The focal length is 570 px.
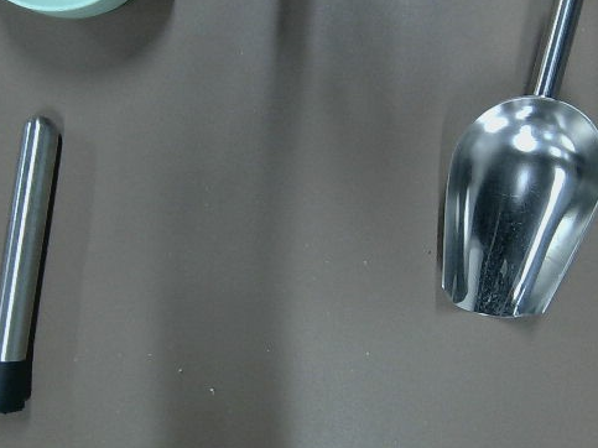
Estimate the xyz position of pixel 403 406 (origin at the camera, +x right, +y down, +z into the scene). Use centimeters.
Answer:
(7.2, 12.6, 39.6)

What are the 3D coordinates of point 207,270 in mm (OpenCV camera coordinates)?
(-65, 33, 410)

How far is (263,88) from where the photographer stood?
1.352ft

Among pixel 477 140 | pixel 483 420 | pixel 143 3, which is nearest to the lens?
pixel 477 140

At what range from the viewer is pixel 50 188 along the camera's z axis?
0.417 meters

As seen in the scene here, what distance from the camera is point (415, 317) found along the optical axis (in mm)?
398

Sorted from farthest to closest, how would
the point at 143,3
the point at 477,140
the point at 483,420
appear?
the point at 143,3 → the point at 483,420 → the point at 477,140

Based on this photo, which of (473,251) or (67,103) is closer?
(473,251)

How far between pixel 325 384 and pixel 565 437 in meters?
0.167

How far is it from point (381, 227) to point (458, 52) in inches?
5.31

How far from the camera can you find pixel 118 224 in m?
0.416

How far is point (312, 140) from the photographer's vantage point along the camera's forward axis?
1.339 feet

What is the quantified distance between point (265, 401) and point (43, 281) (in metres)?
0.183

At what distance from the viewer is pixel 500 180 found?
0.370 meters

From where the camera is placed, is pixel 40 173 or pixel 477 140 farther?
pixel 40 173

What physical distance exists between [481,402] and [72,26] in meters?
0.399

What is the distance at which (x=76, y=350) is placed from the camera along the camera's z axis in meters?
0.414

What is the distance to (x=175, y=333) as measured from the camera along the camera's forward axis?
41.0 cm

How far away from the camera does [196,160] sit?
414 millimetres

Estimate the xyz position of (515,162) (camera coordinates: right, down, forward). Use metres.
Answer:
(0.140, -0.040, 0.368)

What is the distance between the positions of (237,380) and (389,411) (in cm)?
10.8

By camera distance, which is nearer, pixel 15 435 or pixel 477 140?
pixel 477 140

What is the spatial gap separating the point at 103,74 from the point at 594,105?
35.1cm
